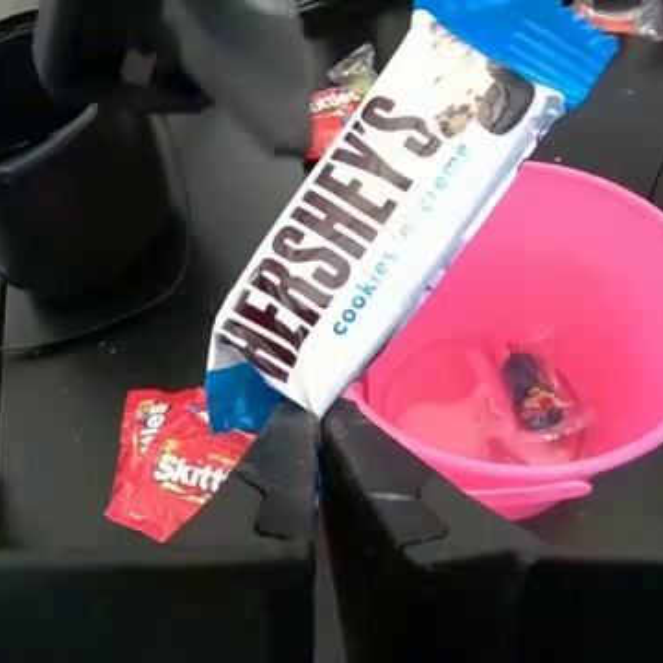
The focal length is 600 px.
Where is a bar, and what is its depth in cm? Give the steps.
Location: (380, 201)
Endpoints: (315, 167), (453, 259)
Apparent size = √((453 - 315)² + (259 - 167)²) = 166 px
Real size ≈ 2.9 cm
Distance from the camera = focal length · real size / apparent size = 600 · 2.9 / 166 = 10.5 cm
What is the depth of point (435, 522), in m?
0.063
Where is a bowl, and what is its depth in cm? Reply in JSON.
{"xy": [647, 323], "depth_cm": 24.6}
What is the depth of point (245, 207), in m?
0.451
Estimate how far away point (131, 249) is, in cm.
39.9
